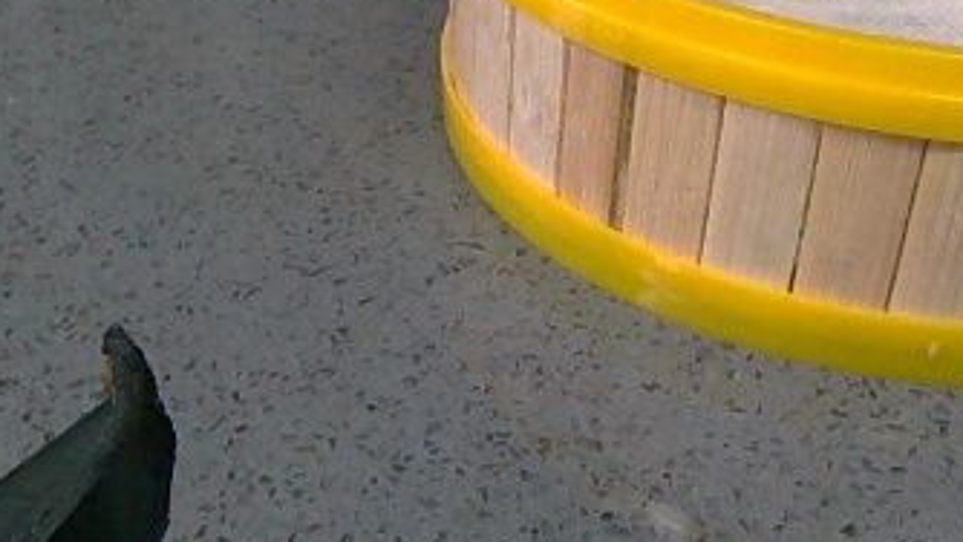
Which way should I jog the tool to line it up with the steamer basket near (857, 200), left or right? right
How much more must the gripper move forward for its fingers to be level with the steamer basket? Round it. Write numbers in words. nine centimetres
